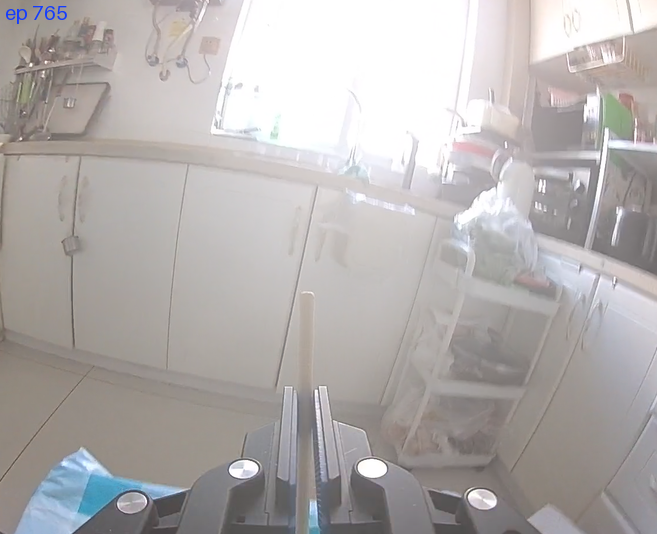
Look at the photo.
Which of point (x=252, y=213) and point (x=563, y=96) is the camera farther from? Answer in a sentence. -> The more distant is point (x=563, y=96).
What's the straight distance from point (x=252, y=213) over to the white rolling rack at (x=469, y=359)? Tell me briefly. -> 73.3 centimetres
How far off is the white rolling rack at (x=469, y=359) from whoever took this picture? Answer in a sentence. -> That's 92.1 centimetres.
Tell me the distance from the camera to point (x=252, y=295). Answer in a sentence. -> The camera is 104.6 centimetres from point (x=252, y=295).
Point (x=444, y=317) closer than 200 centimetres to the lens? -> Yes
